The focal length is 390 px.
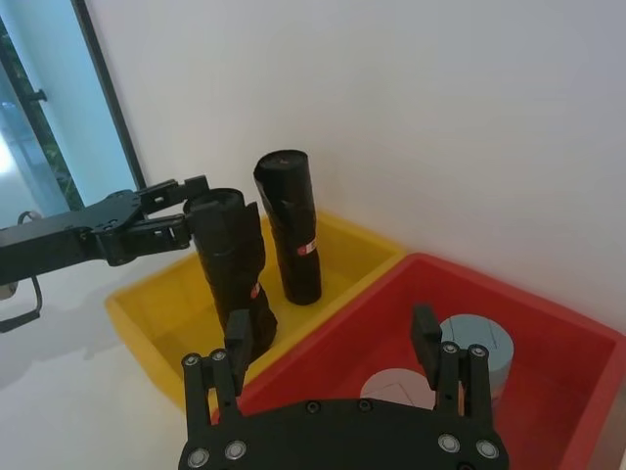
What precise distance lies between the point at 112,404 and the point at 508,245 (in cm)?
37.1

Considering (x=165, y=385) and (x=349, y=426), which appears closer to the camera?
(x=349, y=426)

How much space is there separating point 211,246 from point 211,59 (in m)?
0.31

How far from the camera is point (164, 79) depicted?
23.06 inches

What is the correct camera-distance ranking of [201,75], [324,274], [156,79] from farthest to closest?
1. [156,79]
2. [201,75]
3. [324,274]

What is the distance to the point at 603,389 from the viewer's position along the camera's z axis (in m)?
0.23

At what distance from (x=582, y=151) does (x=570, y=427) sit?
0.643 feet

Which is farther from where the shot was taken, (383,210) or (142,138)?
(142,138)

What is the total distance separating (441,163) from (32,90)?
1.38 meters

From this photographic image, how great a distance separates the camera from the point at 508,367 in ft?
0.80

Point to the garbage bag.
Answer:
[233, 264]

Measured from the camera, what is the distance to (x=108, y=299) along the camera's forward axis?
0.35 m

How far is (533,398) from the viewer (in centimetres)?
29.7

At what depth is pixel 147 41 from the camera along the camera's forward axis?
22.57 inches

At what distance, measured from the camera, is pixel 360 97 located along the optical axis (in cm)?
35.8

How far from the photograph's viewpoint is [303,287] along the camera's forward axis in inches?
15.97

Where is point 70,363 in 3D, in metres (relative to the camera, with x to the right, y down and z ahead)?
(-0.248, 0.131, 0.387)

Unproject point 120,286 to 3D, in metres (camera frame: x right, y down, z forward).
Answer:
(-0.244, 0.064, 0.479)
